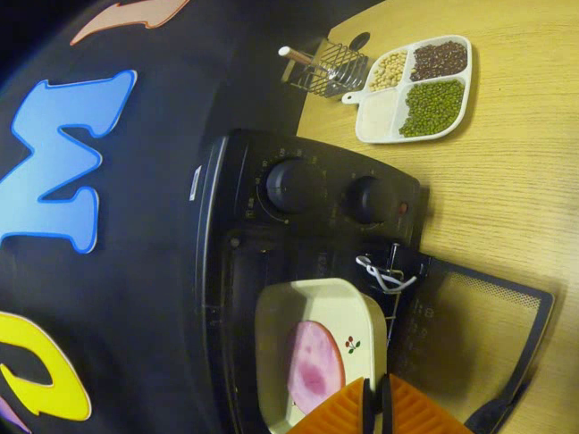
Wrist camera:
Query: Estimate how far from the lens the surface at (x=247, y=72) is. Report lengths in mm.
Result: 483 millimeters.
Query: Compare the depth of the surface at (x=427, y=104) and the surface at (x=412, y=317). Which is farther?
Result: The surface at (x=427, y=104).
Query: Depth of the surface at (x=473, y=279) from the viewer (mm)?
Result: 163 millimeters.
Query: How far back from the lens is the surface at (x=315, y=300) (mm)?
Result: 179 millimeters.
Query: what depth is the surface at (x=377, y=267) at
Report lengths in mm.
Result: 207 millimeters.
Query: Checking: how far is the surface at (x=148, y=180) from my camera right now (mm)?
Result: 441 millimeters.
